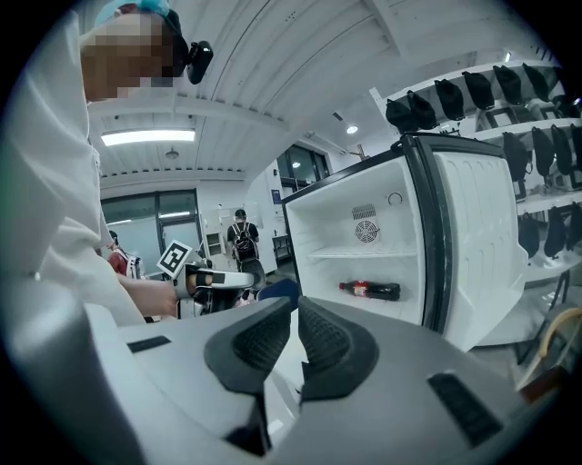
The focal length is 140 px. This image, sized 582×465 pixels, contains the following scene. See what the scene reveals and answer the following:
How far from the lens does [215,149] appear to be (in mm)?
2149

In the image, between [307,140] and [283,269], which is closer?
[283,269]

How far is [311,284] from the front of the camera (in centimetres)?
50.0

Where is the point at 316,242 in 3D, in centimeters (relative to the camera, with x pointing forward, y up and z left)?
(54.3, -5.0, -9.3)

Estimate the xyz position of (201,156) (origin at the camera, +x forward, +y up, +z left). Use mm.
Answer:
(2221, 1456, 1816)

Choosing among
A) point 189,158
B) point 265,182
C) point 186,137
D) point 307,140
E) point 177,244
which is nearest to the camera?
point 177,244

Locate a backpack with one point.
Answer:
(241, 239)

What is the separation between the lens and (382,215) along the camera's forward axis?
0.422m

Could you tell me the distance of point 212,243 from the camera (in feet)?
7.839

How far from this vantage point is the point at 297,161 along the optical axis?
198.99 inches

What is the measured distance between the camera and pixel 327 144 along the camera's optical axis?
5.283m

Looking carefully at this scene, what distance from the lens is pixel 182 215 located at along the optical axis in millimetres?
2608

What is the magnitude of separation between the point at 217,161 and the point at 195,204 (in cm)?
114.8

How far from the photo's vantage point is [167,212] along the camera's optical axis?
7.896 ft

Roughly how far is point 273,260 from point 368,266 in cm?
289.3

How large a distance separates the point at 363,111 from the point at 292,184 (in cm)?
355.7

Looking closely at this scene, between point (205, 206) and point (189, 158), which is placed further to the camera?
point (205, 206)

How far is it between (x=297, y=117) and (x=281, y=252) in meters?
2.910
